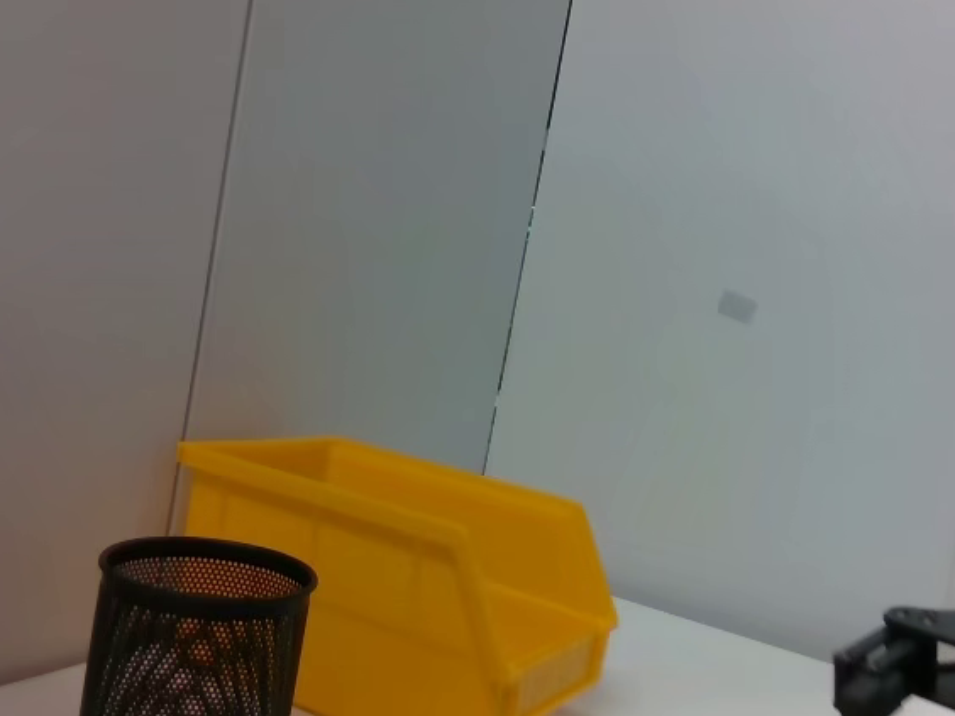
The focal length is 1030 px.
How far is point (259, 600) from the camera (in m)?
0.38
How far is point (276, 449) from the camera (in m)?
0.62
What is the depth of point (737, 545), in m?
0.87
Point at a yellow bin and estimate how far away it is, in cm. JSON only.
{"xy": [461, 610], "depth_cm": 48.0}
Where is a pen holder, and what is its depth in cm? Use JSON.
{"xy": [198, 630], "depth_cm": 36.8}
